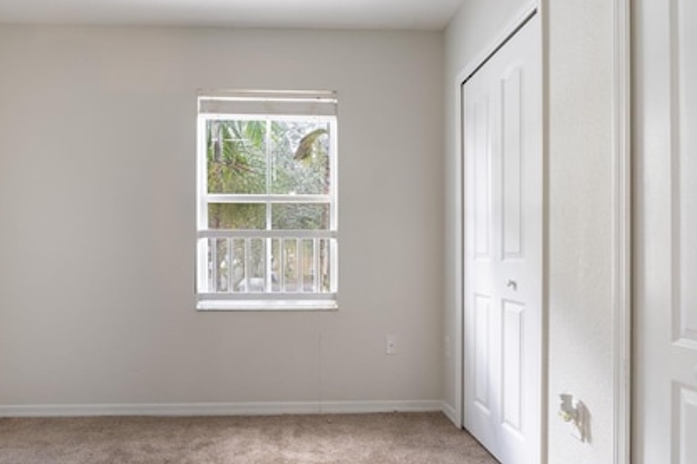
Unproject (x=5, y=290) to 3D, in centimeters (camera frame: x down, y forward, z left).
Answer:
(38, 319, 221)

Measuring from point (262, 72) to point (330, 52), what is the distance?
47 centimetres

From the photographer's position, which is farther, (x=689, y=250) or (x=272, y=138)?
(x=272, y=138)

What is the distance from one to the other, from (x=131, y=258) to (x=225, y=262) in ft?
1.98

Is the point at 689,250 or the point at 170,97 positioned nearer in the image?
the point at 689,250

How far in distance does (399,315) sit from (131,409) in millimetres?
1858

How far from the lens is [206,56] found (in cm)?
340

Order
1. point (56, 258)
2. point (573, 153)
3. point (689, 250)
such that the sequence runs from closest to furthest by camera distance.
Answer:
1. point (689, 250)
2. point (573, 153)
3. point (56, 258)

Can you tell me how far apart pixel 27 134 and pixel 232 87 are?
1346mm

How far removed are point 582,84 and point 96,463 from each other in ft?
8.91

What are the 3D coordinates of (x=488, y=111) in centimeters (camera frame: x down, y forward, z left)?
(-62, 277, -72)

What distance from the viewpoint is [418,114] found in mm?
3535

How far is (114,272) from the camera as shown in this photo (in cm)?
327

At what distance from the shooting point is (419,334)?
11.4 ft

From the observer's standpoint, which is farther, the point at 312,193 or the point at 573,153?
the point at 312,193

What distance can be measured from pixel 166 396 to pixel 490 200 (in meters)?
2.33

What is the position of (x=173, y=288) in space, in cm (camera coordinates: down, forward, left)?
(37, 330, 115)

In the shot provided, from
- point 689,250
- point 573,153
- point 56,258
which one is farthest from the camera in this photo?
point 56,258

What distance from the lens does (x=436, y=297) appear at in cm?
350

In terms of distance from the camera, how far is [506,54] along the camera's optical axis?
2.56 metres

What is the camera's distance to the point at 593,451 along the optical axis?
1767mm

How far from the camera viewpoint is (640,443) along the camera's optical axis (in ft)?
5.16

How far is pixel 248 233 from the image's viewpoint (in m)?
3.43
